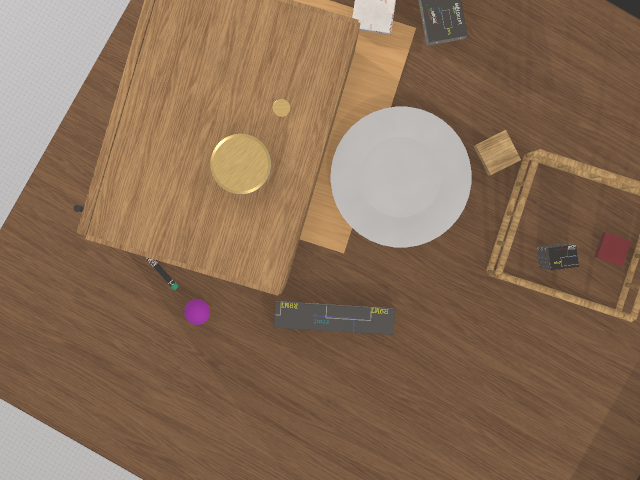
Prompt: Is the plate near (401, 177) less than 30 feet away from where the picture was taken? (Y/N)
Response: Y

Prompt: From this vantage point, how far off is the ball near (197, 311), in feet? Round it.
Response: Estimated at 12 feet.

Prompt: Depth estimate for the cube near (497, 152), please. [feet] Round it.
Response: Its depth is about 12 feet.

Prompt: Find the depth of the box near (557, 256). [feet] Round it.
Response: The box near (557, 256) sits about 12 feet away.

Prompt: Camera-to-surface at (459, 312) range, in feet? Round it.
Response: The depth is 12 feet.

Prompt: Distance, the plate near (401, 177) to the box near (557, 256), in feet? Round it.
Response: About 1 foot.

